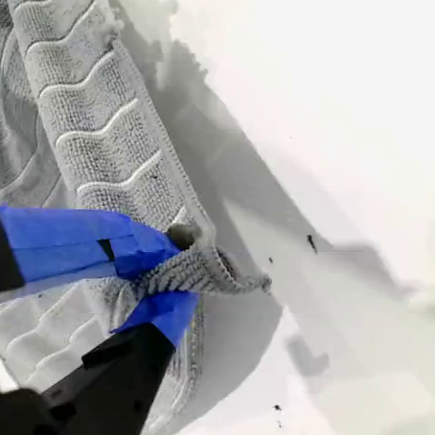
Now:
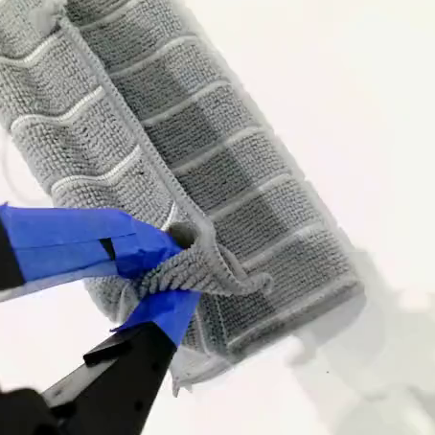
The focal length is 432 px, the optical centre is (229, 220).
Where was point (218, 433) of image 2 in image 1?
out of view
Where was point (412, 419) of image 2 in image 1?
out of view
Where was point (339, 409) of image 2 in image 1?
out of view
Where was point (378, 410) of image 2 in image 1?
out of view
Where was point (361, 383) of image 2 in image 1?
out of view
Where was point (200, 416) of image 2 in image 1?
out of view
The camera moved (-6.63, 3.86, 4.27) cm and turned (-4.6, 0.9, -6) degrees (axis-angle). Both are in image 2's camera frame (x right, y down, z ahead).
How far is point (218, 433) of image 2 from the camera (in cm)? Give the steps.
In image 1: out of view, so can't triangulate
Depth ≈ 25.2 cm
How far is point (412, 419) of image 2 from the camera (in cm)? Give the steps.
In image 1: out of view, so can't triangulate
Depth ≈ 19.9 cm
